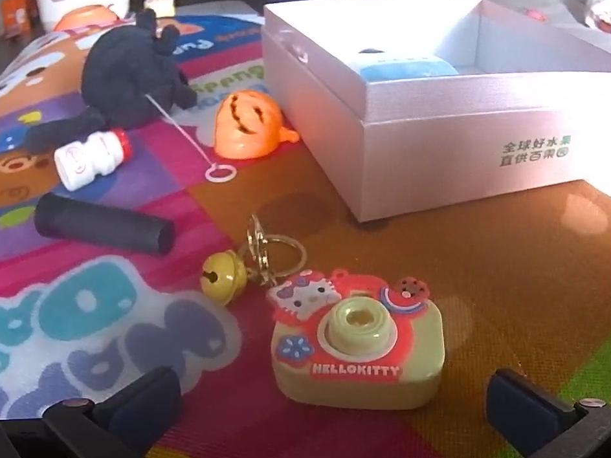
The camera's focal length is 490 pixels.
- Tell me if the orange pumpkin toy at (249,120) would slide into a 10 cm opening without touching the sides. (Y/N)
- Y
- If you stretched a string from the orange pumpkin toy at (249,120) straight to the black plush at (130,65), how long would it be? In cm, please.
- around 9.7 cm
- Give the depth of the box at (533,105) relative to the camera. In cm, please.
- around 21.3 cm
